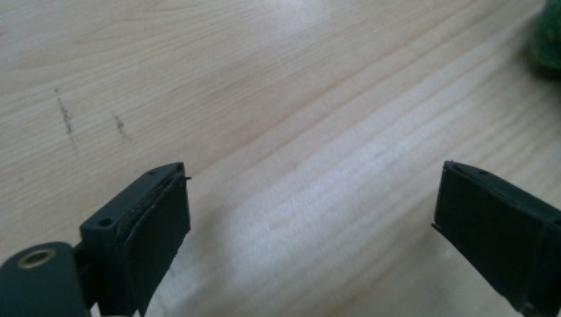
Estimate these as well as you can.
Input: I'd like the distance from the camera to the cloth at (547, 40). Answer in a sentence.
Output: Relative to the camera, the cloth at (547, 40) sits at a depth of 12.9 centimetres.
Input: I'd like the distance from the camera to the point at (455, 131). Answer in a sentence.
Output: Relative to the camera, the point at (455, 131) sits at a depth of 12.5 centimetres.
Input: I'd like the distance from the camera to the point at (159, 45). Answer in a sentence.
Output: Relative to the camera, the point at (159, 45) sits at a depth of 15.0 centimetres.
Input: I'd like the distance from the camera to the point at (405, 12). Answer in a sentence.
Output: Relative to the camera, the point at (405, 12) sits at a depth of 15.4 centimetres.
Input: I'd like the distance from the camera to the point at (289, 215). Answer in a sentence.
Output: Relative to the camera, the point at (289, 215) sits at a depth of 11.2 centimetres.
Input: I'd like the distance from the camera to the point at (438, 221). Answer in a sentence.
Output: Relative to the camera, the point at (438, 221) sits at a depth of 10.8 centimetres.
